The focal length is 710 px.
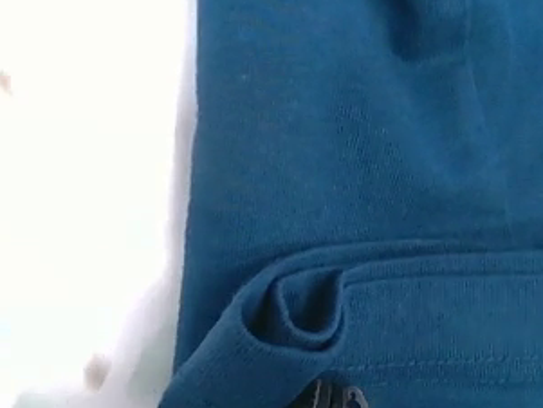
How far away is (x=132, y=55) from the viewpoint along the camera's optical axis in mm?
137

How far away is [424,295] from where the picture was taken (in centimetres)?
15.7

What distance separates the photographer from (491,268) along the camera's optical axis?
0.16 metres

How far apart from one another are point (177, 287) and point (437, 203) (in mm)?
61

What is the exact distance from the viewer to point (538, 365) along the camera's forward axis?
167mm

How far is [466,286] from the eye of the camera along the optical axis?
6.32 inches

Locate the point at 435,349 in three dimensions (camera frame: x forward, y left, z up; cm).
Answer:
(15.8, -3.8, -3.3)

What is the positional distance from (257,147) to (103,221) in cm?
3.3

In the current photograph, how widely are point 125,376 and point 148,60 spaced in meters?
0.06

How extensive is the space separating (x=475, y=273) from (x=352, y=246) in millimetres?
33

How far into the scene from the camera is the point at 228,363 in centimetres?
13.4

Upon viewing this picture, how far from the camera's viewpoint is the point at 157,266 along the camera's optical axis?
141 mm

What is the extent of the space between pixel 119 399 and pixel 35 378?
0.02 m

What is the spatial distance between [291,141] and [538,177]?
2.59 inches

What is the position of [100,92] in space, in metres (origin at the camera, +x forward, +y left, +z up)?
(0.136, 0.031, 0.020)

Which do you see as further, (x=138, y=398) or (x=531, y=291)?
(x=531, y=291)

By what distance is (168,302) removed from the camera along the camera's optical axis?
0.14m

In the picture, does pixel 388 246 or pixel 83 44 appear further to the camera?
pixel 388 246

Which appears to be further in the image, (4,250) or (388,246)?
(388,246)

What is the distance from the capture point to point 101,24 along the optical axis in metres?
0.14

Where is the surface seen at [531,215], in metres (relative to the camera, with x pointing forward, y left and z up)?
(0.169, -0.064, -0.003)
